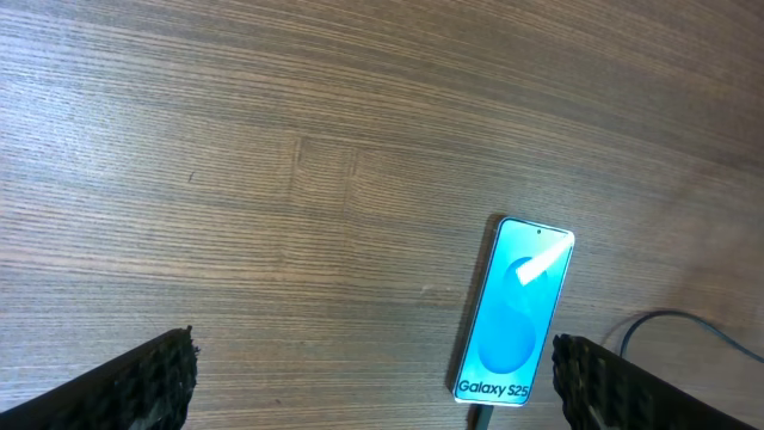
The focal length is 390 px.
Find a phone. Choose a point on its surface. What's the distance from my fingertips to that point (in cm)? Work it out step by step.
Where the fingertips would meet: at (378, 353), depth ≈ 9.5 cm
Phone: at (531, 250), depth ≈ 29.5 cm
Forward = object depth - fingertip depth = 29.5 - 9.5 = 20.0 cm
Right of the fingertips ≈ 11.5 cm
Down from the fingertips ≈ -0.8 cm
Straight-line distance = √(forward² + right² + down²) = √(20.0² + 11.5² + (-0.8)²) = 23.1 cm
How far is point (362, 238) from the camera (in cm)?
26.5
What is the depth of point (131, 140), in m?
0.219
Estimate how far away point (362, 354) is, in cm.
27.6
